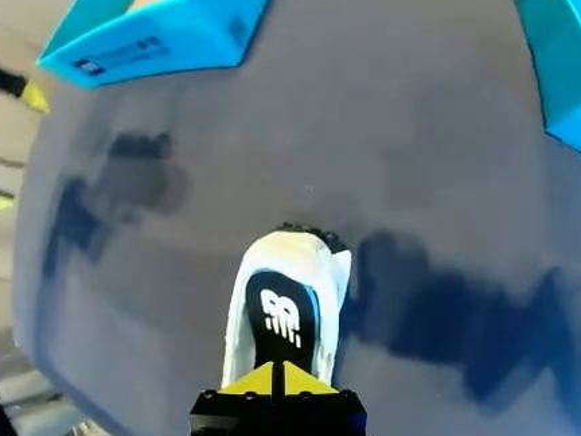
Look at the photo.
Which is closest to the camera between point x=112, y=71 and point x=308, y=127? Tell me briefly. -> point x=308, y=127
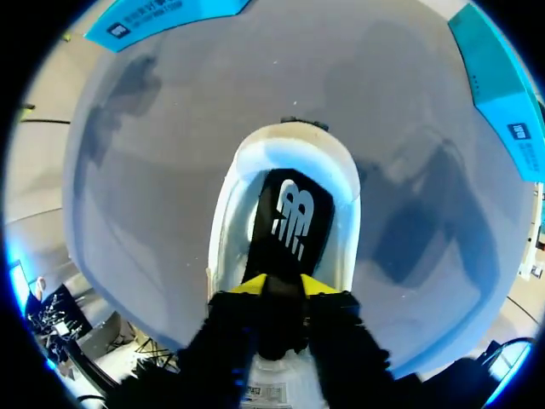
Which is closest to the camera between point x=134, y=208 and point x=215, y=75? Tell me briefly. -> point x=215, y=75
